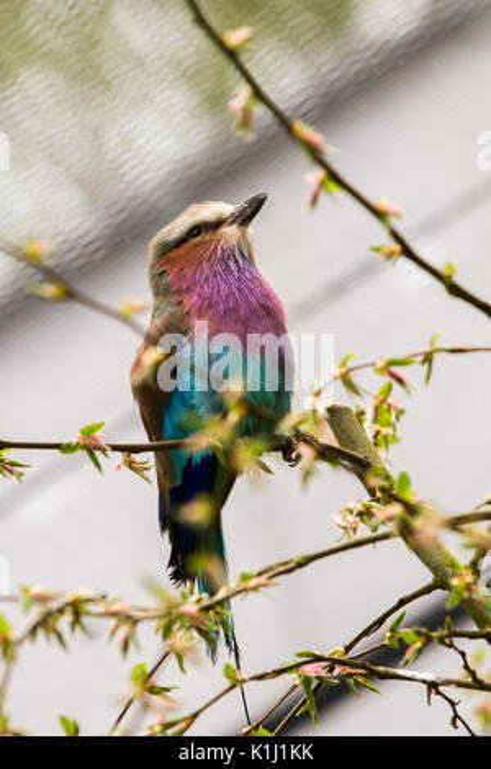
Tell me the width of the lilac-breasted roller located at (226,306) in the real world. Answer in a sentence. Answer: The width of the lilac-breasted roller located at (226,306) is 10.1 cm.
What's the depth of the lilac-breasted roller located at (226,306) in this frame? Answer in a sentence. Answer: As far as I can tell, the lilac-breasted roller located at (226,306) is 104.2 cm from the camera.
